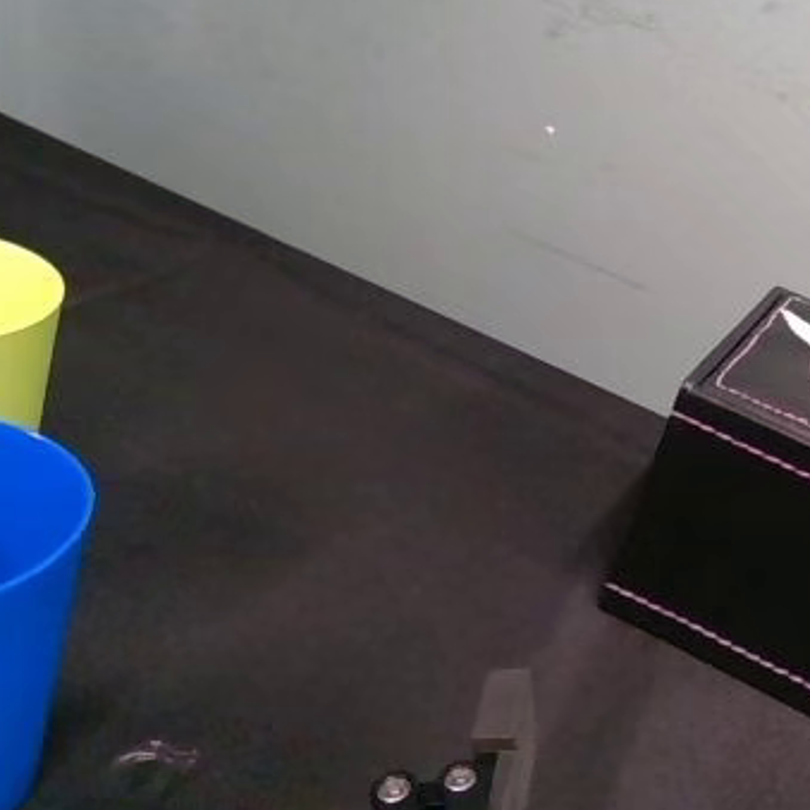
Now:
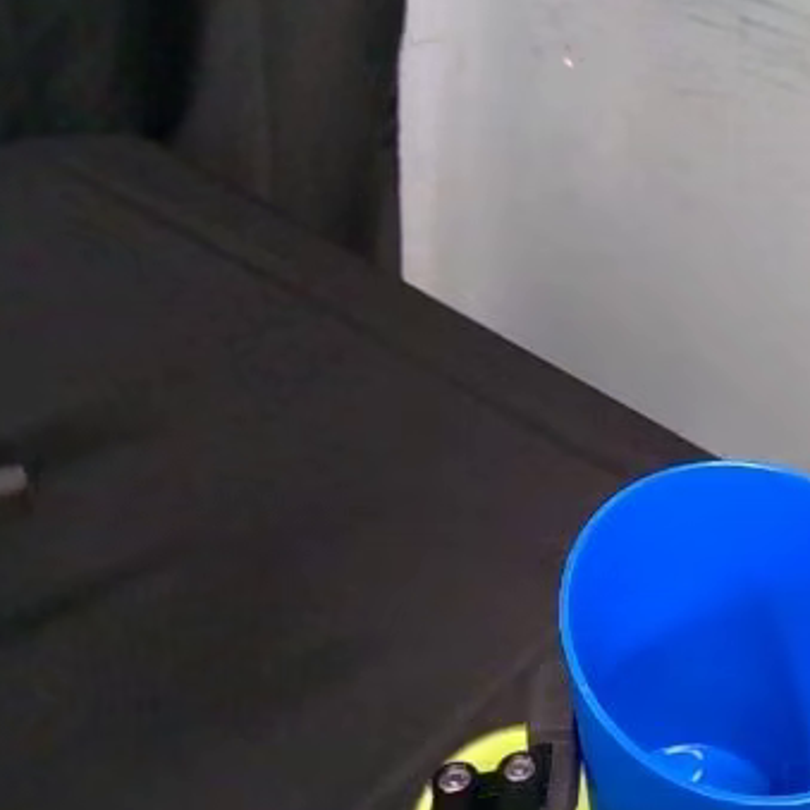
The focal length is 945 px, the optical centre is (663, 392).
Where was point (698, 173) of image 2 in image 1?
[276, 41]
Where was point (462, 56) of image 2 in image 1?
out of view
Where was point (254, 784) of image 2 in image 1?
out of view
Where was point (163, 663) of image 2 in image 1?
out of view
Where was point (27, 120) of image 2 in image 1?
out of view
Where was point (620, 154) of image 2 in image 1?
[195, 21]
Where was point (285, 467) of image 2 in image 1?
out of view
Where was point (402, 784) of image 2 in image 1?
out of view
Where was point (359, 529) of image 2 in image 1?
out of view
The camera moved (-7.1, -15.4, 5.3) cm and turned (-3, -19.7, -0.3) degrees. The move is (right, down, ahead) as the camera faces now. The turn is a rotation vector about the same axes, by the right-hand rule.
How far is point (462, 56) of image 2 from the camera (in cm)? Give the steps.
In image 1: out of view, so can't triangulate
Depth by eye ~ 87.5 cm
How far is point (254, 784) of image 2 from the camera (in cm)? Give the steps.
In image 1: out of view, so can't triangulate
Depth by eye ~ 31.9 cm
